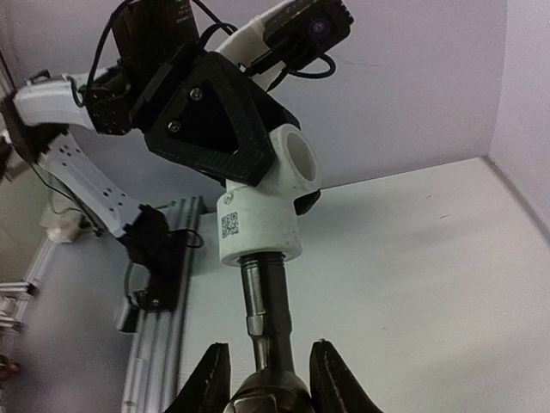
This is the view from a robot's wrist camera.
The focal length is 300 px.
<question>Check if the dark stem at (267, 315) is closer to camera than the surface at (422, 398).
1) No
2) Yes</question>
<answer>2</answer>
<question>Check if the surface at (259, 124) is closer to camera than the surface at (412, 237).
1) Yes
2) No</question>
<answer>1</answer>
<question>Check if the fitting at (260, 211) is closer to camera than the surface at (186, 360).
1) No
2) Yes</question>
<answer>2</answer>
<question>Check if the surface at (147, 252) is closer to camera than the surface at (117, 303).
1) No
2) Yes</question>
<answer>2</answer>
